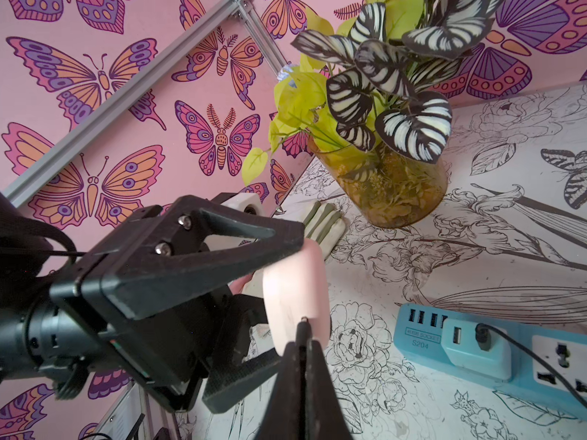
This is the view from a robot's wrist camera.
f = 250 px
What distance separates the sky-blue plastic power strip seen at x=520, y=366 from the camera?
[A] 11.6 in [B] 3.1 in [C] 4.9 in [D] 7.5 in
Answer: D
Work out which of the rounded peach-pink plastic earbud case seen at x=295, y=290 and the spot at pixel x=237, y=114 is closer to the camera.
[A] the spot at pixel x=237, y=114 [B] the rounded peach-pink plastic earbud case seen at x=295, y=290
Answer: B
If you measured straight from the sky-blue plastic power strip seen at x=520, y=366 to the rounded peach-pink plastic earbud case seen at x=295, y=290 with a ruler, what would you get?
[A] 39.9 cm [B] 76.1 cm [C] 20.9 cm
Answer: C
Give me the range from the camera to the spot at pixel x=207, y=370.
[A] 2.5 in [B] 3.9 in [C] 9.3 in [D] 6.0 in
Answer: D
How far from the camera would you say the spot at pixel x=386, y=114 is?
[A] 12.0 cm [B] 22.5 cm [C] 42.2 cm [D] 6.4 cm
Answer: B
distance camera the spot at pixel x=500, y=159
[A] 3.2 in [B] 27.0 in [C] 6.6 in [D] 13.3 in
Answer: D
